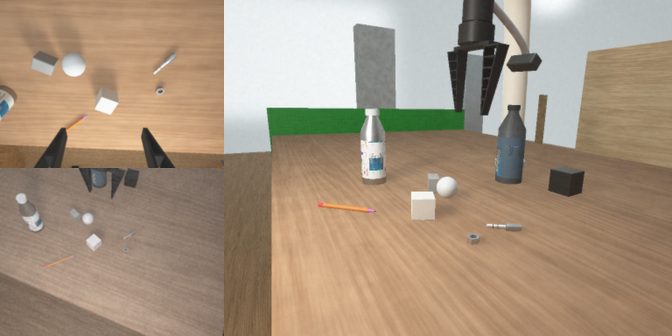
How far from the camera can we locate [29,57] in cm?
26.6

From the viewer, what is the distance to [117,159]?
168.1 cm

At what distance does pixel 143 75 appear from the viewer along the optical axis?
0.980 feet

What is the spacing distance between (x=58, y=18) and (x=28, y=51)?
8.9cm

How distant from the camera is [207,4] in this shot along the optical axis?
229mm

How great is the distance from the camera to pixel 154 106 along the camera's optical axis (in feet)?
1.148

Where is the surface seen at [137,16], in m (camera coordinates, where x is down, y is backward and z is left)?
(-0.111, -0.233, -0.041)

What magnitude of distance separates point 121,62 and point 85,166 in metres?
1.862

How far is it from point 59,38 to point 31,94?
157 mm

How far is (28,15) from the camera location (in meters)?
0.224

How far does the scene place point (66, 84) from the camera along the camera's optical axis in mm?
304

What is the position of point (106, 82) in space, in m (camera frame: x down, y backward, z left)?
(-0.003, -0.306, 0.012)

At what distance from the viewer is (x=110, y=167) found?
1779 millimetres

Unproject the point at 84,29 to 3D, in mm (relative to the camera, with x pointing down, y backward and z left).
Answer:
(-95, -241, 49)

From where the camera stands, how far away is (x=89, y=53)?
0.266 m
